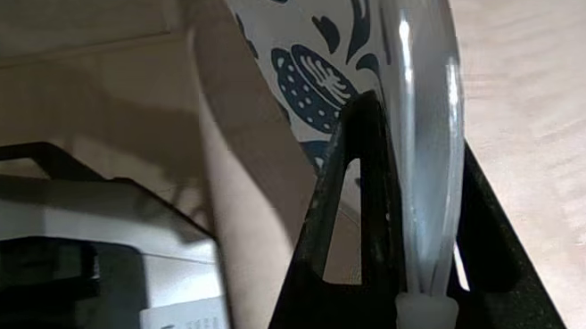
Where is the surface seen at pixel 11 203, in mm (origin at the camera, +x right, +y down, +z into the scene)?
(-335, 46, 724)

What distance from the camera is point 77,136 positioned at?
1026 millimetres

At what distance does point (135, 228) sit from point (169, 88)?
0.401 m

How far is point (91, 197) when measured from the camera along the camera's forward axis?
0.737 meters

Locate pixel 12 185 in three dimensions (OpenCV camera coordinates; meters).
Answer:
(-0.341, 0.024, 0.740)

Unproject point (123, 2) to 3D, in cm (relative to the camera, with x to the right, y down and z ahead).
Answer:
(-32.4, -31.4, 112.6)

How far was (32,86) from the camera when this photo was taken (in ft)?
3.478

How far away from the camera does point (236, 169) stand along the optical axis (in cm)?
22.9

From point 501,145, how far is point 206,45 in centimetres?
13.1

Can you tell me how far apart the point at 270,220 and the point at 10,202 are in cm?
60.6

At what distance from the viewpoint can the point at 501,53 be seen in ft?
0.800

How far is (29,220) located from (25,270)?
0.215 ft

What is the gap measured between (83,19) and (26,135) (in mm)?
247

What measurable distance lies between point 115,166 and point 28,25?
33.8 centimetres

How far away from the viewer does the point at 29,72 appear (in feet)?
3.513

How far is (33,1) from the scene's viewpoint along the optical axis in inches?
44.30

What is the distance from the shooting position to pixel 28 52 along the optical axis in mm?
1086

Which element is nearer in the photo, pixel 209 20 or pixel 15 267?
pixel 209 20

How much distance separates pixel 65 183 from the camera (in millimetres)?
748
